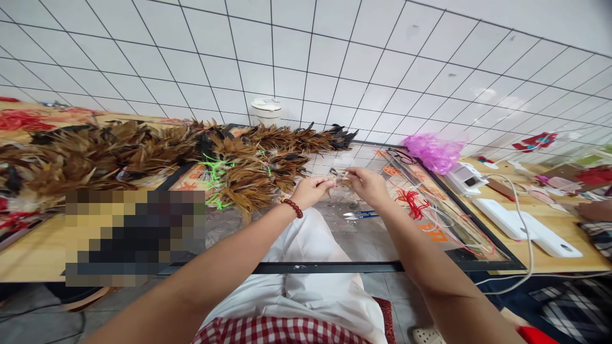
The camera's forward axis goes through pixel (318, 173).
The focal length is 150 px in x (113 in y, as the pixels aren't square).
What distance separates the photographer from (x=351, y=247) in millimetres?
1079

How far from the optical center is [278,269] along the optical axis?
0.249m

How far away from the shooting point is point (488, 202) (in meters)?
0.479

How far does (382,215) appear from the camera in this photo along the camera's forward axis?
300 mm

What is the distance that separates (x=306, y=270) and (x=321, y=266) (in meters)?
0.026

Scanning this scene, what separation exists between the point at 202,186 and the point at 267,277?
0.332 meters

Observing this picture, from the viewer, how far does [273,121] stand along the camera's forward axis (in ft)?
1.632

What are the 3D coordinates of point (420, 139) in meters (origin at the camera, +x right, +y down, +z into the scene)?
(0.449, -0.202, 0.667)

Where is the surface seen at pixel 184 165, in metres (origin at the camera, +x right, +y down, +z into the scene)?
(-0.350, -0.028, 0.395)

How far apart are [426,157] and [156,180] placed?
0.844 m

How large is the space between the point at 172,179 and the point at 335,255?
0.469 m

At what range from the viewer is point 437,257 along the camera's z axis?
0.247 metres

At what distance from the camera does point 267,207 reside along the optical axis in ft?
1.117

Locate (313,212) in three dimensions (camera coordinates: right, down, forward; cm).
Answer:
(-1.8, 16.4, 48.1)

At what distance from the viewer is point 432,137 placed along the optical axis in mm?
661

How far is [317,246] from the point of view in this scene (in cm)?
39.0

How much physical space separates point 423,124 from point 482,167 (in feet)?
1.570
